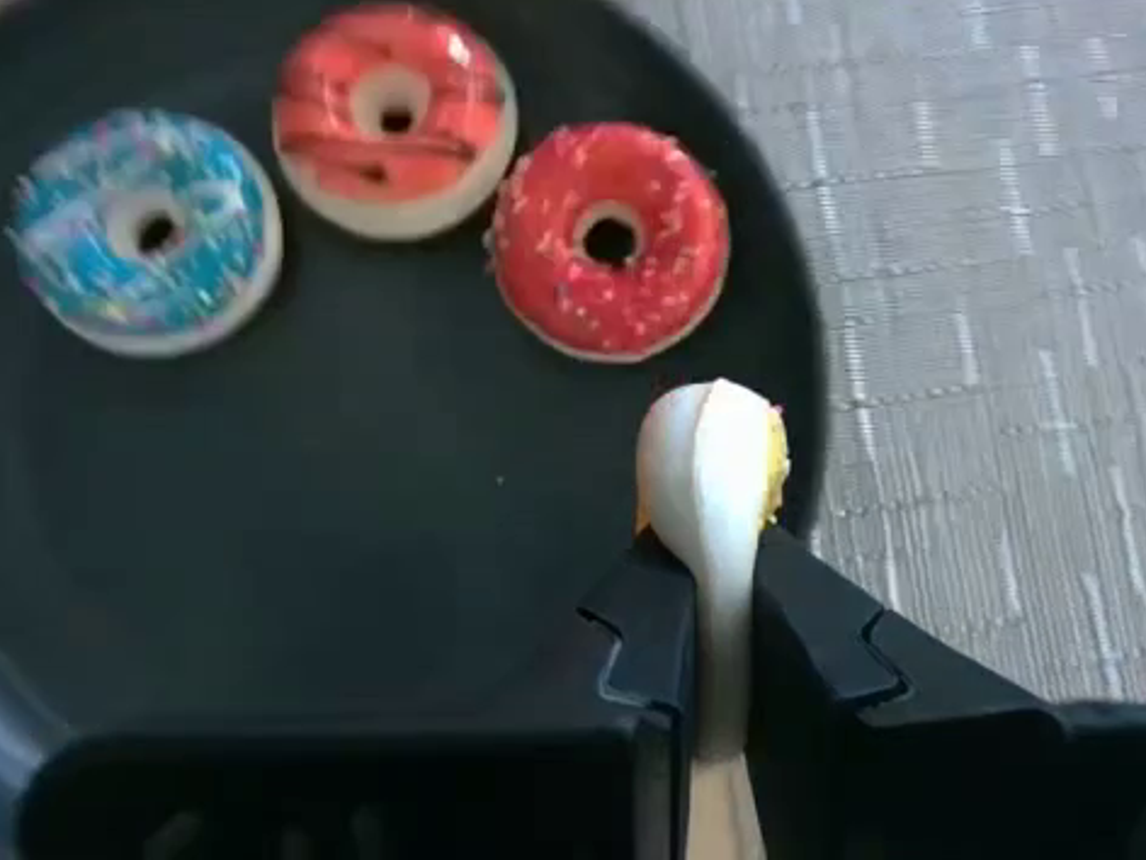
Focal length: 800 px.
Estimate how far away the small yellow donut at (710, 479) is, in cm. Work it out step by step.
Real span ≈ 4.4 cm
Edges: (712, 382), (712, 756)
Span in pixels = 756 - 382 = 374 px
Depth = focal length * real span / span in pixels = 800 * 4.4 / 374 = 9.4 cm
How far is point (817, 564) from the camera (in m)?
0.087
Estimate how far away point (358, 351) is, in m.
0.171
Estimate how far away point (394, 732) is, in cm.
3.4
